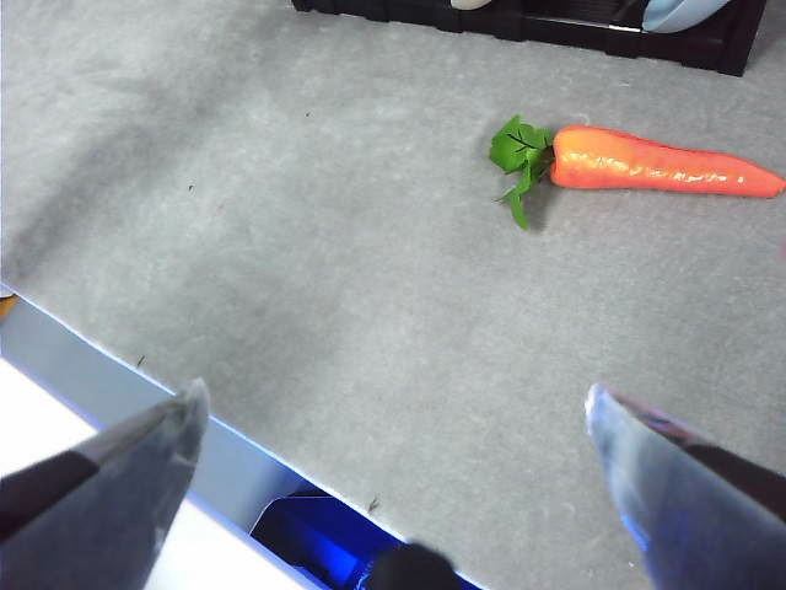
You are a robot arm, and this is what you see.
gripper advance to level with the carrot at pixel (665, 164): 9.4 inches
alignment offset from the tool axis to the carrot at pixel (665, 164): right 6.5 inches, up 0.9 inches
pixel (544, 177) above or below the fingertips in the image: above
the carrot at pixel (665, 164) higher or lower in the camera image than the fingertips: higher
